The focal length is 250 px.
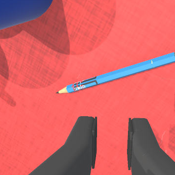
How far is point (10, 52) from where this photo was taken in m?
0.257

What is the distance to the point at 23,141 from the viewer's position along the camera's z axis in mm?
306

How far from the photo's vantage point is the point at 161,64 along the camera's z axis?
195 mm

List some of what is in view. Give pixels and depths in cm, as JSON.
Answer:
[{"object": "pencil", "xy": [130, 70], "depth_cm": 20.8}]

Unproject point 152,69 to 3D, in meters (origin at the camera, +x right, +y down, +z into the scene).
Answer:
(0.056, -0.016, 0.208)

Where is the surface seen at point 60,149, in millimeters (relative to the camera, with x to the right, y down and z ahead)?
(-11, 25, 99)

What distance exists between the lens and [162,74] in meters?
0.206

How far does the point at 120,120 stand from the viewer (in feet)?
0.794

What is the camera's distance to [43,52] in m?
0.242

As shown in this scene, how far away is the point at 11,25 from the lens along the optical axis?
0.194 metres

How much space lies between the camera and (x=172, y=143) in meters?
0.231
